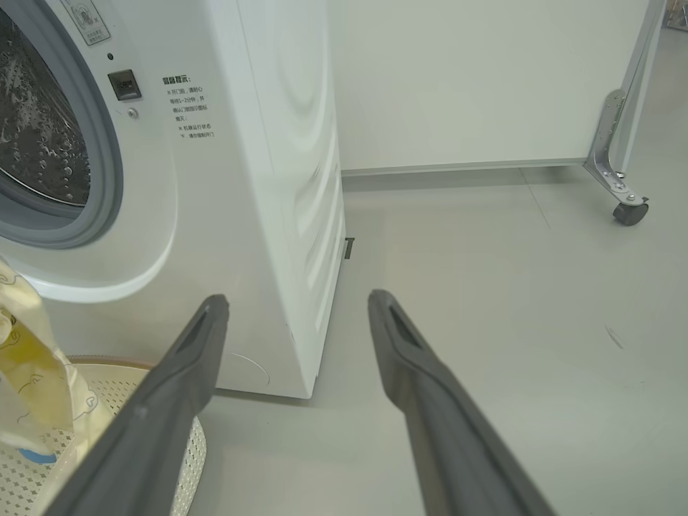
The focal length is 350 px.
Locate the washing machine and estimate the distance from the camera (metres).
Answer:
[272, 178], 0.334 metres

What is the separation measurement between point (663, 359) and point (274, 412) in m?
0.583

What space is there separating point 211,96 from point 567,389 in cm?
59.0

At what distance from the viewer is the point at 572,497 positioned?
1.430ft

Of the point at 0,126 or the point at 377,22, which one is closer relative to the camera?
the point at 0,126

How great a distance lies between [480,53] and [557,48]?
0.493ft

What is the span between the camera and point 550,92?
2.697 feet

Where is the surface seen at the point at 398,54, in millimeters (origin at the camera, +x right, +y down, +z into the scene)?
(117, -436, 777)

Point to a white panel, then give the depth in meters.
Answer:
(473,78), 0.807 meters

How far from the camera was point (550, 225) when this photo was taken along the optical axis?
0.837 m

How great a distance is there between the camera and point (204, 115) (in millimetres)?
255

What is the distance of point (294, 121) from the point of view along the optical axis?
15.55 inches

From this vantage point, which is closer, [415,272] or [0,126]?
[0,126]

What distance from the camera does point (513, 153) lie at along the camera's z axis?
35.94 inches

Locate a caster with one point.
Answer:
(631,213)

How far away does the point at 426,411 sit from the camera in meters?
0.077

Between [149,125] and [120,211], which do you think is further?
[120,211]

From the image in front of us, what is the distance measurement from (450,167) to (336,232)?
16.19 inches

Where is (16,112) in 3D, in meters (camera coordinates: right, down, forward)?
(-0.490, -0.221, 0.468)

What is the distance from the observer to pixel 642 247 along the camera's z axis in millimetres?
759
